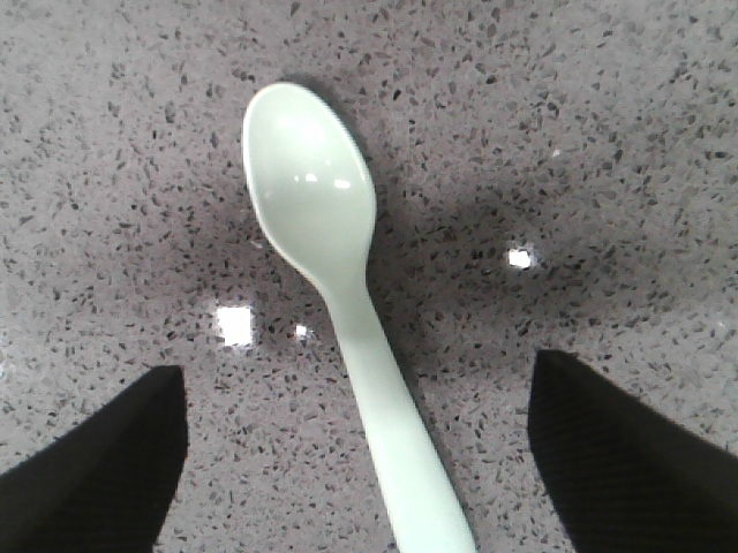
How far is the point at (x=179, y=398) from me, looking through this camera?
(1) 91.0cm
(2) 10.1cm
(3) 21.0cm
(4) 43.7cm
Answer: (2)
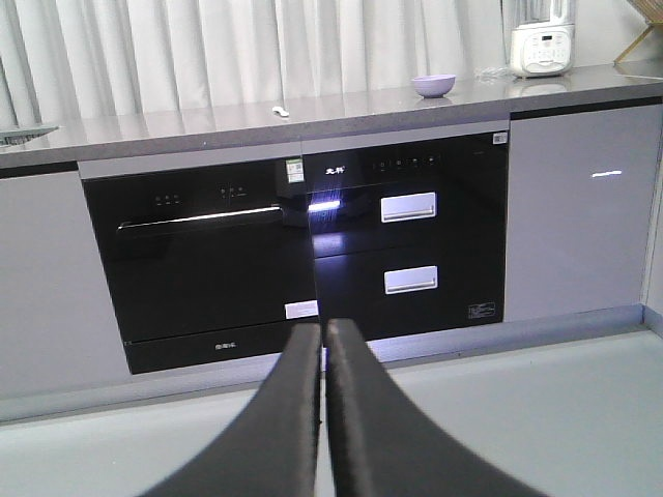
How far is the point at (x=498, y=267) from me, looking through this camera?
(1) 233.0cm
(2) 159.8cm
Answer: (2)
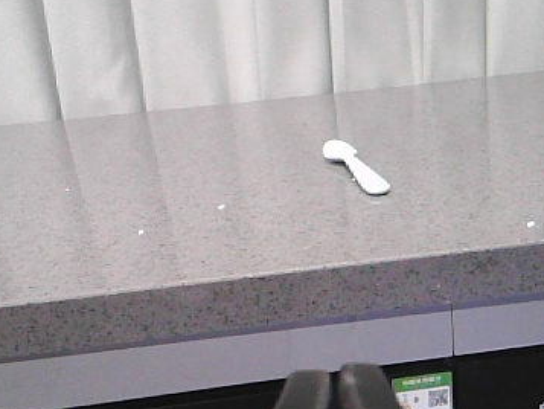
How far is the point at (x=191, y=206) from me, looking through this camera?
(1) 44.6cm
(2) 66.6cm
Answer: (2)
